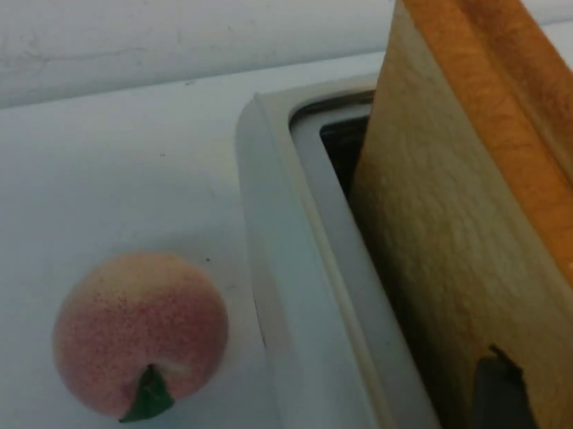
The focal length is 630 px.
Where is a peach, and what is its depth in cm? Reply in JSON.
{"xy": [141, 331], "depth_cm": 27.6}
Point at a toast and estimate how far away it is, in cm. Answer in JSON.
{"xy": [489, 195], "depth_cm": 13.9}
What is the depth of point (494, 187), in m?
0.137
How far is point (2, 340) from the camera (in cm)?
33.8
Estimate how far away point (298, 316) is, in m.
0.195
